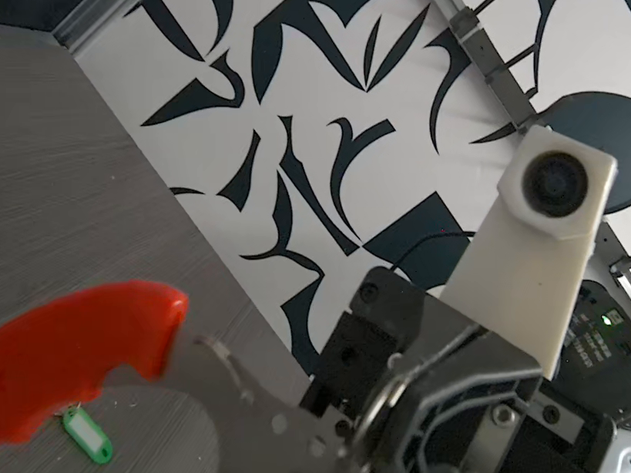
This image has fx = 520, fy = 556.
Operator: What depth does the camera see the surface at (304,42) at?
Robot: about 711 millimetres
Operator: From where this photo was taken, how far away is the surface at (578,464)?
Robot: about 166 millimetres
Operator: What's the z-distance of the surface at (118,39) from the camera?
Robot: about 760 millimetres
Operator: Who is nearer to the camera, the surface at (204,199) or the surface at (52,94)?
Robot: the surface at (52,94)
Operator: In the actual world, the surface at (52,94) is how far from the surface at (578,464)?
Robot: about 667 millimetres
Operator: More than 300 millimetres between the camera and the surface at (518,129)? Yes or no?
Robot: yes
